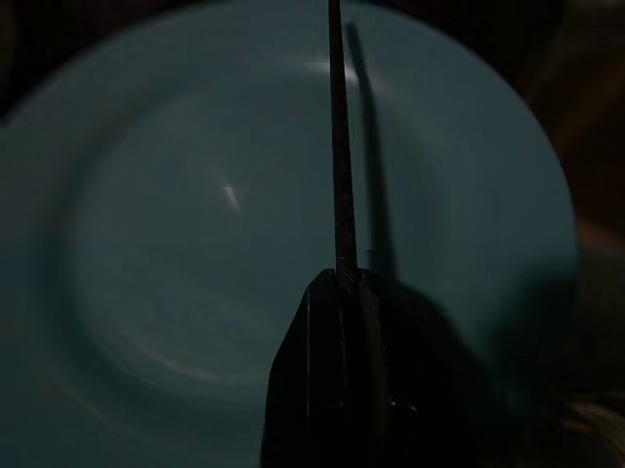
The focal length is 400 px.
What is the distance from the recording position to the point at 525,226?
12.1 centimetres

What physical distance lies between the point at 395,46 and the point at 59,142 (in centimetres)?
15.3

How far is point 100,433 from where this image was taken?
0.106 meters

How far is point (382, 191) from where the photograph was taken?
147 mm

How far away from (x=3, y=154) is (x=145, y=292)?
9.4 centimetres

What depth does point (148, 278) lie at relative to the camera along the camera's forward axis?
14.0cm

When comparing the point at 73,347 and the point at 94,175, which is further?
the point at 94,175

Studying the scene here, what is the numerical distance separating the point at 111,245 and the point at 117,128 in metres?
0.062

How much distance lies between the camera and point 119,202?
16.1 cm

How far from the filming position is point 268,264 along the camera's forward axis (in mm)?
135

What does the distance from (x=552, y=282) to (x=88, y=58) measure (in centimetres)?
21.7

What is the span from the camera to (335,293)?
0.089 metres

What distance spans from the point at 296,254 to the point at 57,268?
8.8 centimetres

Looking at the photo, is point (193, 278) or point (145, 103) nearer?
point (193, 278)

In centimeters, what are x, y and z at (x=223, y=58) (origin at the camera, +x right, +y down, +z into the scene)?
(-4.3, -8.3, 19.1)

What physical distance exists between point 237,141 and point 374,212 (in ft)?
0.224

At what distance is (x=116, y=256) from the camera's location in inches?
5.78

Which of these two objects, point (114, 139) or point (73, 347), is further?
point (114, 139)

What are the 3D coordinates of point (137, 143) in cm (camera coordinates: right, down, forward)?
(-7.9, -3.8, 17.7)

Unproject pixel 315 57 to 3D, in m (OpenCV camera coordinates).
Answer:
(0.002, -0.082, 0.187)

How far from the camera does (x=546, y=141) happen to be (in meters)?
0.133
